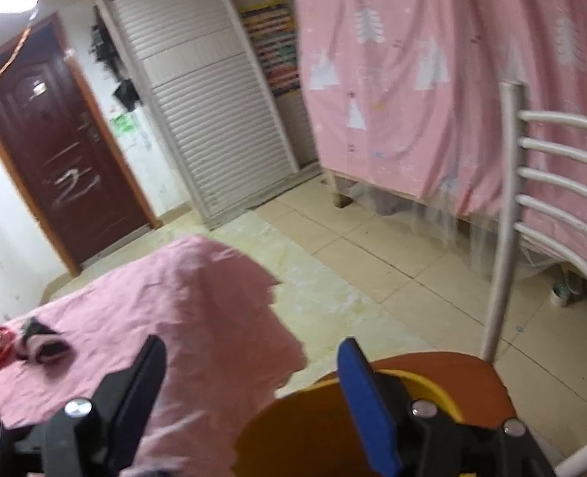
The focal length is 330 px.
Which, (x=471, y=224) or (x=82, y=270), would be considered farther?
(x=82, y=270)

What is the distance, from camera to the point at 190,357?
24.7cm

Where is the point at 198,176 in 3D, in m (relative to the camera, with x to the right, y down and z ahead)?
(-0.611, -0.410, 2.083)

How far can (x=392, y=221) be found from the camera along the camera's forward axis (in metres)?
1.69

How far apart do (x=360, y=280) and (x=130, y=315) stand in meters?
1.21

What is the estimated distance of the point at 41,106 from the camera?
188.0 cm

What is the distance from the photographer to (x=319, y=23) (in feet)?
4.48

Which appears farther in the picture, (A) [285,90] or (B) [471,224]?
(A) [285,90]

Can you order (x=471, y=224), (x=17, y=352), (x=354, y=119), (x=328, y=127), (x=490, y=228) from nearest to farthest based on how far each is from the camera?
(x=17, y=352) → (x=490, y=228) → (x=471, y=224) → (x=354, y=119) → (x=328, y=127)

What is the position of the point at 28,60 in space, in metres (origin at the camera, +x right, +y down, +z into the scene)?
(-1.975, -1.473, 1.677)

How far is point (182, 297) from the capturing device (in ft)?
1.00

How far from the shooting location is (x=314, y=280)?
1.49 metres

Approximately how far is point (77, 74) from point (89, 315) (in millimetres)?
2505

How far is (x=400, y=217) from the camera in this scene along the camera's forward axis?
5.342 feet

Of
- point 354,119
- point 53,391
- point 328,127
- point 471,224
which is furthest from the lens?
point 328,127

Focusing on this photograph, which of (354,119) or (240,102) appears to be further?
(240,102)

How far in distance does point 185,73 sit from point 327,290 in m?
1.54

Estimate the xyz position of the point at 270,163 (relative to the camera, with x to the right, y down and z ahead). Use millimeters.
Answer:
(-157, -525, 2295)

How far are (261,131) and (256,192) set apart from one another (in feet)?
1.43

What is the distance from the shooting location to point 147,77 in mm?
1702

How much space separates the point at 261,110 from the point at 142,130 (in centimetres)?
98.1

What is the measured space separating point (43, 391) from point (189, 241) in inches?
10.19

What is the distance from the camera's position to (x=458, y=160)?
1.08 meters
